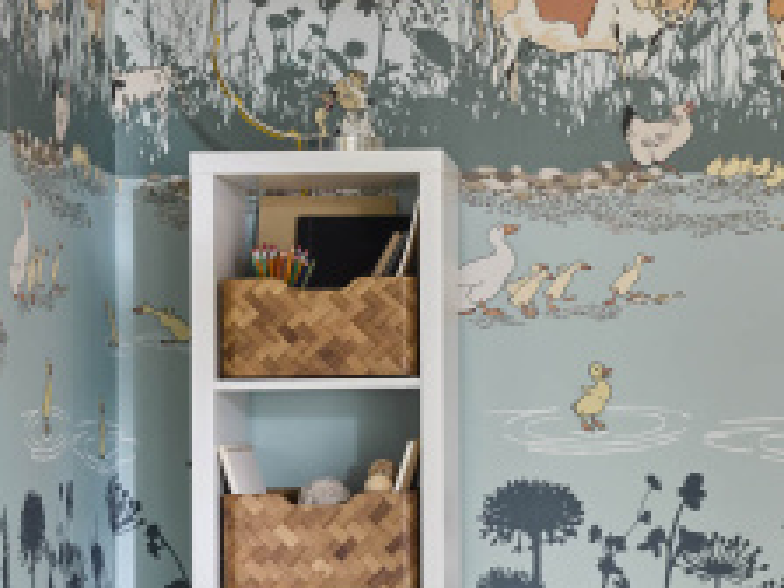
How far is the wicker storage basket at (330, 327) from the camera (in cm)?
449.6
